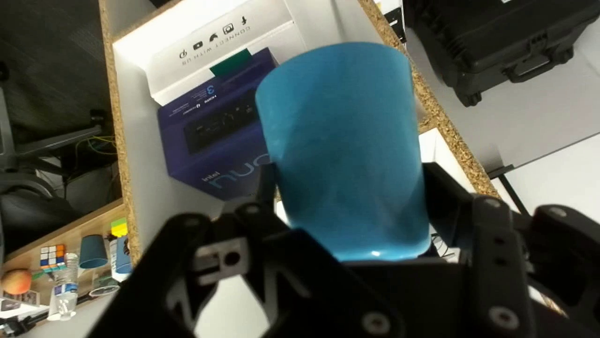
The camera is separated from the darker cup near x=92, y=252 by 100.5 centimetres.
